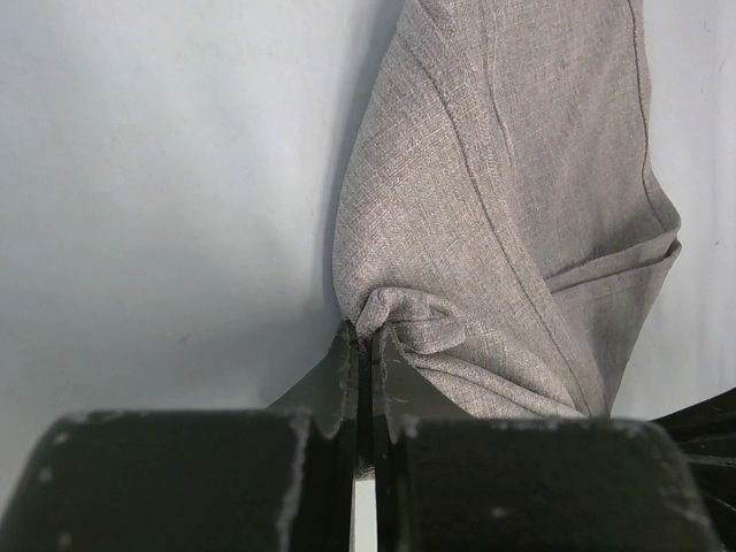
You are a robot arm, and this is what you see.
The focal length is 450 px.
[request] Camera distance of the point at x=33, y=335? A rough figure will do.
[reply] 4 in
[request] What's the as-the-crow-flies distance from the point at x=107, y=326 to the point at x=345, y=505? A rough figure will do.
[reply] 3 in
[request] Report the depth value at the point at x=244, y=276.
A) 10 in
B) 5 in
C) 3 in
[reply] B) 5 in
